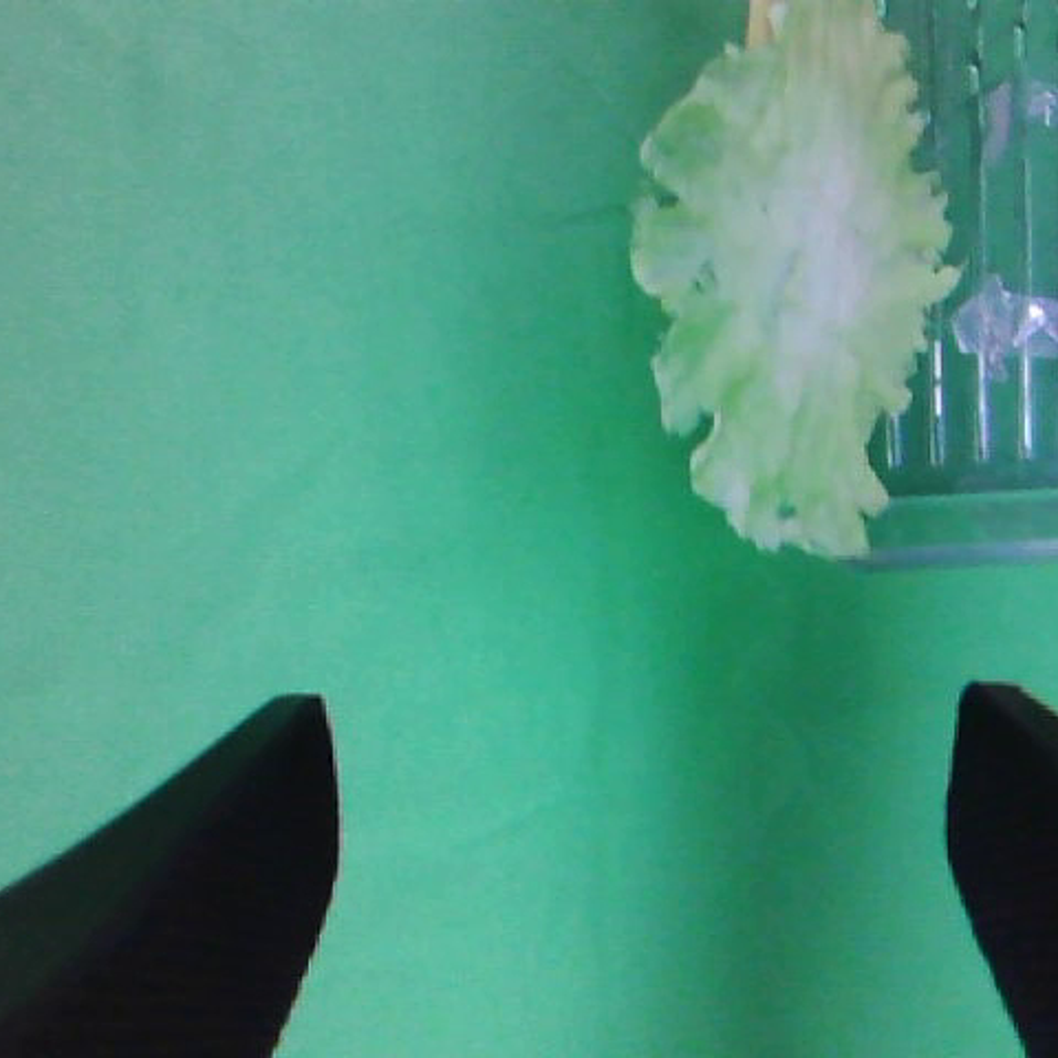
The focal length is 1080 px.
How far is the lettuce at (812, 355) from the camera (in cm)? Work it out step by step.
Real span ≈ 9.7 cm
Edge pixels: (751, 49), (852, 555)
Span in the image = √((852 − 751)² + (555 − 49)²) = 516 px
Depth = focal length × real span ÷ span in the image = 1080 × 9.7 ÷ 516 = 20.3 cm
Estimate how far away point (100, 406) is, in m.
0.267
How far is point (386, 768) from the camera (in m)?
0.280
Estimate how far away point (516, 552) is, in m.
0.275
